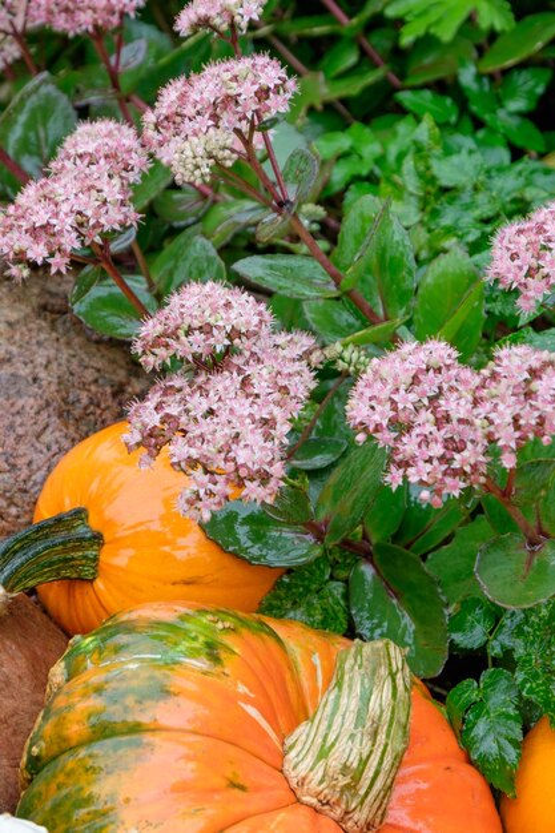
**Depth of the pumpkin stem at (354, 737) from the viewer?
(1) 169.6 centimetres
(2) 82.3 centimetres**
2

**How much is the width of the pumpkin stem at (354, 737)?
(1) 2.8 centimetres
(2) 5.2 centimetres
(3) 1.5 centimetres
(4) 9.5 centimetres**
2

**In the actual world, the green and orange striped pumpkin at (242, 735) is how far from the pumpkin stem at (354, 737)?
(1) 11.6 centimetres
(2) 8.1 centimetres
(3) 5.7 centimetres**
3

**Give the true size of the pumpkin stem at (354, 737) along its longest axis.
(1) 9.2 centimetres
(2) 19.6 centimetres
(3) 42.1 centimetres**
1

**Quick check: width of the pink flower cluster at (221, 394)?
(1) 16.1 centimetres
(2) 4.9 centimetres
(3) 29.3 centimetres
(4) 8.9 centimetres**
4

**With the gripper opened to 9.3 centimetres, will the green leaf at (401, 607) fit between the fingers?
(1) No
(2) Yes**
2

